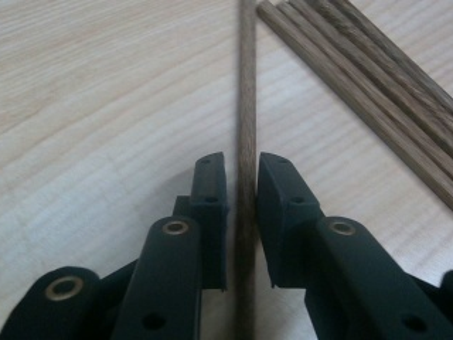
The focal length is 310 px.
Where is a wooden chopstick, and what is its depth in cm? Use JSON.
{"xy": [392, 125], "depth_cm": 12.1}
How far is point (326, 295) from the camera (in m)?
0.062
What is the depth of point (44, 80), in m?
0.132
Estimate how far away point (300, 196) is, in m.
0.076
